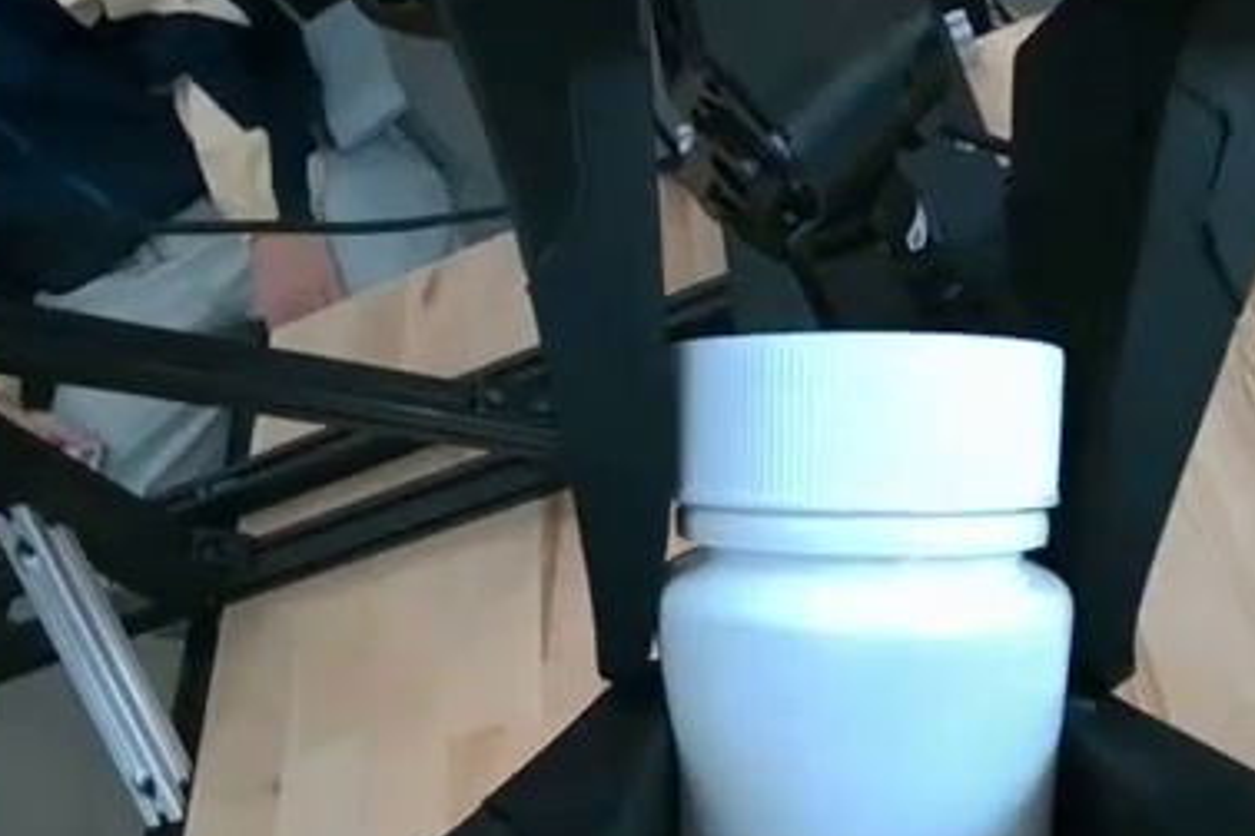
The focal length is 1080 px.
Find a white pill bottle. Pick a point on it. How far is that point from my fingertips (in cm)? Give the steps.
Where the fingertips would meet: pixel (875, 704), depth: about 10.9 cm
White pill bottle: pixel (858, 704), depth: about 8.1 cm
Forward = object depth - fingertip depth = 8.1 - 10.9 = -2.8 cm
Right of the fingertips: about -0.4 cm
Down from the fingertips: about -0.5 cm
Total distance = sqrt(forward^2 + right^2 + down^2) = sqrt((-2.8)^2 + (-0.4)^2 + (-0.5)^2) = 2.9 cm
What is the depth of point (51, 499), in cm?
45.8
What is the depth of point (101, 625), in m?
0.474
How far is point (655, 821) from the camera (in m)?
0.082
